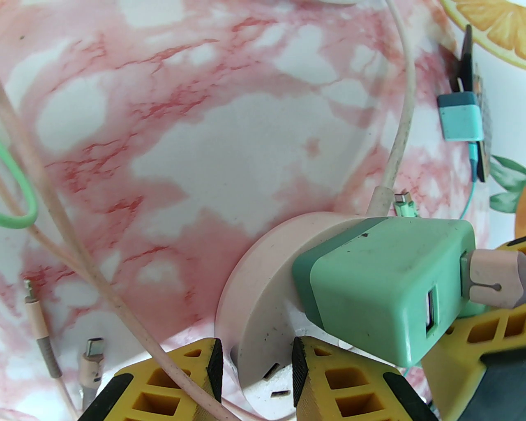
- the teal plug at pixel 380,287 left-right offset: Right: 32 mm.
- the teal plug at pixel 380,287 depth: 54 mm.
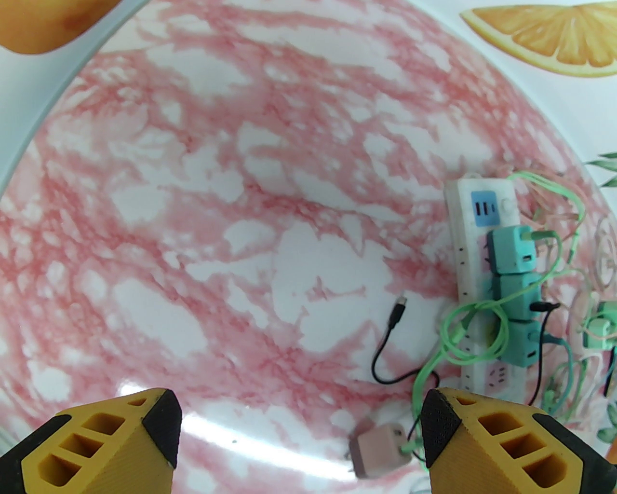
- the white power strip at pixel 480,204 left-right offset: Right: 186 mm.
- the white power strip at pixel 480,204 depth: 272 mm.
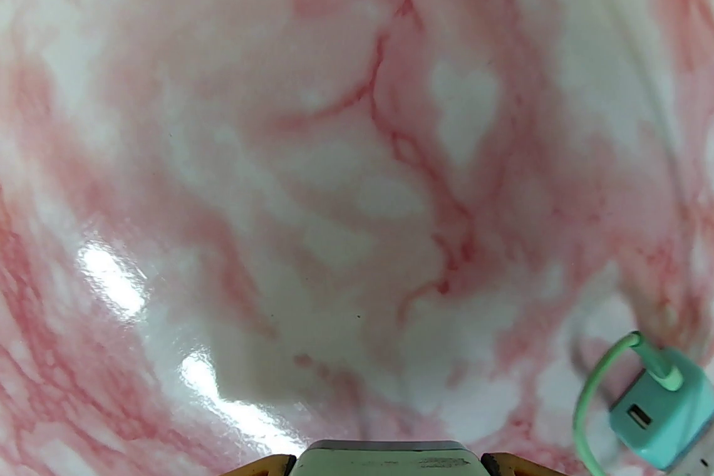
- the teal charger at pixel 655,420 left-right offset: Right: 102 mm.
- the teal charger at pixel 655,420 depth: 121 mm.
